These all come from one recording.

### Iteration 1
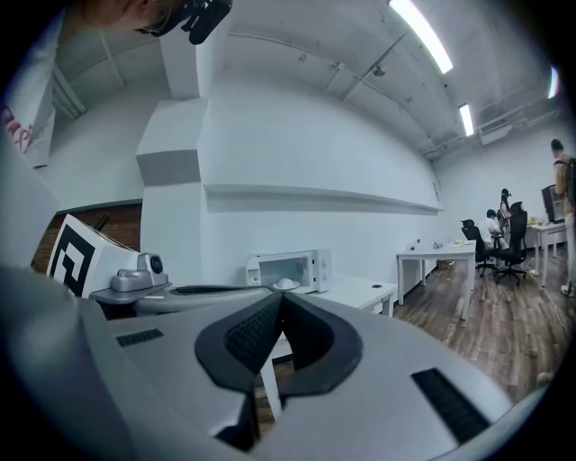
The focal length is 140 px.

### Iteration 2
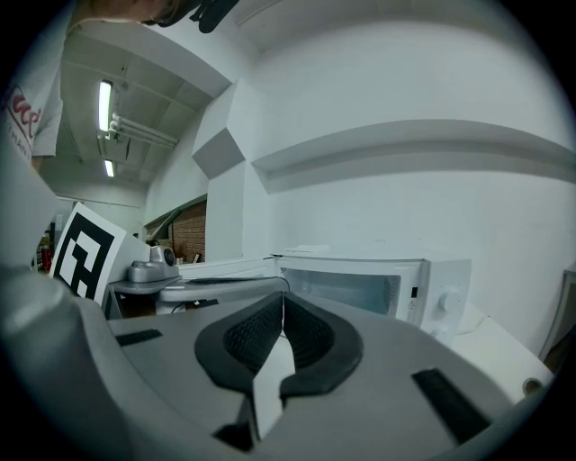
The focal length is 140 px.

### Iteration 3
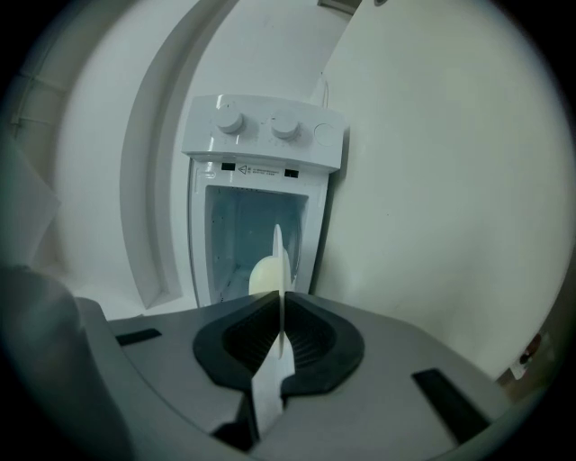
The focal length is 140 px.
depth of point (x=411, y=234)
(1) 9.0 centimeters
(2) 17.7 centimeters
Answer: 1
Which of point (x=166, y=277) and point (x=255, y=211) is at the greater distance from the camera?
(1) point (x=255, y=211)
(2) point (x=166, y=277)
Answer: 2
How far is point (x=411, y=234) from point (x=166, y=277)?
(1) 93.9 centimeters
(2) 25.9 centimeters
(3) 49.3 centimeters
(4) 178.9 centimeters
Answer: 1
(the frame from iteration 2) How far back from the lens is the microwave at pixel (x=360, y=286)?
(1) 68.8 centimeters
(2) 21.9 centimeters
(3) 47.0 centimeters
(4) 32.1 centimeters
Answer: 3
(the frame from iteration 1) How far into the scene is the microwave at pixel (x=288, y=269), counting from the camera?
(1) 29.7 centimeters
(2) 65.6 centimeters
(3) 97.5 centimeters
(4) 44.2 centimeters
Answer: 3
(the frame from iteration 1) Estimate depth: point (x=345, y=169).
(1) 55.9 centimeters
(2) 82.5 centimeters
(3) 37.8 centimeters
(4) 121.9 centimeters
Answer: 4
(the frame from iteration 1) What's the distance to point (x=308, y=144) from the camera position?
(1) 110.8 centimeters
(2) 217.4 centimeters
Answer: 1
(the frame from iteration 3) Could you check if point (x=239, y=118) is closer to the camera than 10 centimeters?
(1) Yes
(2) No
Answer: 2
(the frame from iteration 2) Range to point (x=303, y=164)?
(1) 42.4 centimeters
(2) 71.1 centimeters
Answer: 2
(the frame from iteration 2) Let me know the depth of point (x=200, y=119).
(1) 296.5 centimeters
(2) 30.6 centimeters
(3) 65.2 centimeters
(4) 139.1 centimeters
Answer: 4
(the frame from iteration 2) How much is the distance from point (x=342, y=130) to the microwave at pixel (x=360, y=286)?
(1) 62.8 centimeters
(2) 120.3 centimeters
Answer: 1
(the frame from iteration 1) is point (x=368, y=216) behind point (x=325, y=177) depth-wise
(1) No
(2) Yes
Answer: 2
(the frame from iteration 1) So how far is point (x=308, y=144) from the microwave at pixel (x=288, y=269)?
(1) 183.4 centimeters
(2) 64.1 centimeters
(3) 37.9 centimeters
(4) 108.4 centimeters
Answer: 4
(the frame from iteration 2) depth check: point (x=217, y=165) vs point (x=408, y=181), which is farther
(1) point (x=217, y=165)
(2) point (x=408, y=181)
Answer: 1
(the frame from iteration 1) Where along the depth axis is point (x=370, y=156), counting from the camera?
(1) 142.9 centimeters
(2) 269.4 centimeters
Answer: 1
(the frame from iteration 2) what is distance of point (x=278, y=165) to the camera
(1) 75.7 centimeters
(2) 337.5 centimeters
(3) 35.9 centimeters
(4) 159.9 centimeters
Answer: 1
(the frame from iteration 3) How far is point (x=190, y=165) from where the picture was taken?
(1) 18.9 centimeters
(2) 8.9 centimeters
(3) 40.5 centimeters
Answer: 1
